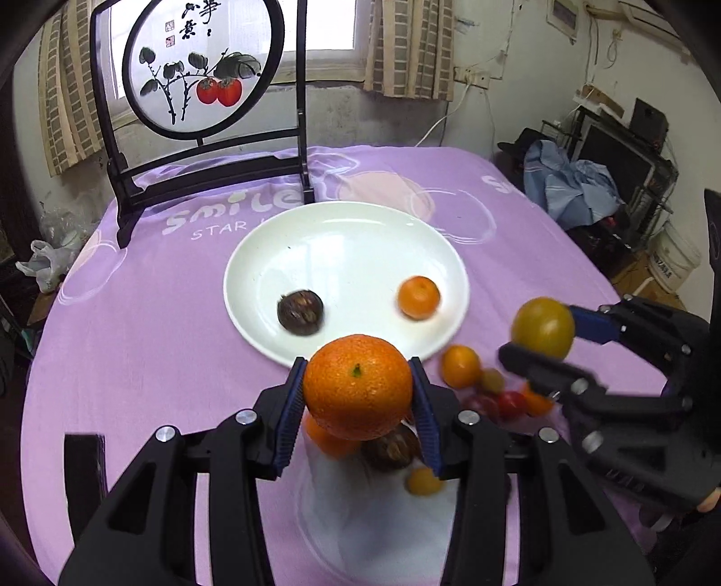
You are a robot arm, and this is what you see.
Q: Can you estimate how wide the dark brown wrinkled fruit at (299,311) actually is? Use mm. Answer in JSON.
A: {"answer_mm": 42}
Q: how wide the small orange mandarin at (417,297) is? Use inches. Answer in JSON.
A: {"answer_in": 1.7}
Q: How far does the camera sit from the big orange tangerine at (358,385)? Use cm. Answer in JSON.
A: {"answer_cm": 9.3}
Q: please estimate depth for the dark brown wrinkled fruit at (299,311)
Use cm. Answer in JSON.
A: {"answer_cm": 24.1}
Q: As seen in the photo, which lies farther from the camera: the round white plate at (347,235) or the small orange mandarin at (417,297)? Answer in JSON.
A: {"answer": "round white plate"}
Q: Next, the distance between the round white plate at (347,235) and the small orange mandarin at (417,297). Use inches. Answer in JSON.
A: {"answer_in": 5.8}
